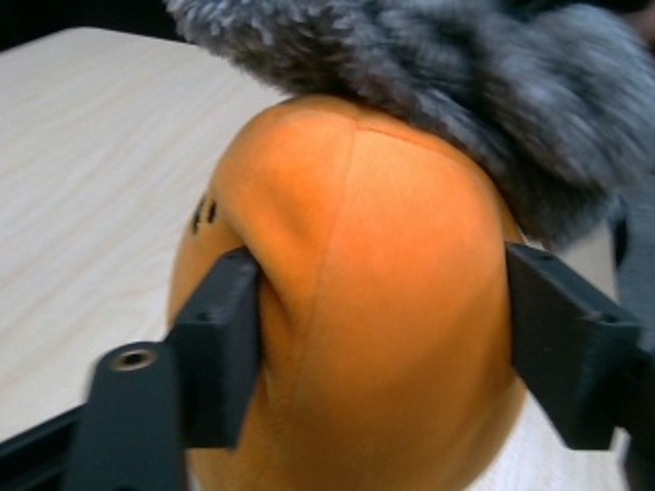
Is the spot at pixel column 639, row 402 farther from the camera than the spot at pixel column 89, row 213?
No.
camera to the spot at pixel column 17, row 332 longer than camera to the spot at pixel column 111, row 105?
No.
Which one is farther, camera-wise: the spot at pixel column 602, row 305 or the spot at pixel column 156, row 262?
spot at pixel column 156, row 262
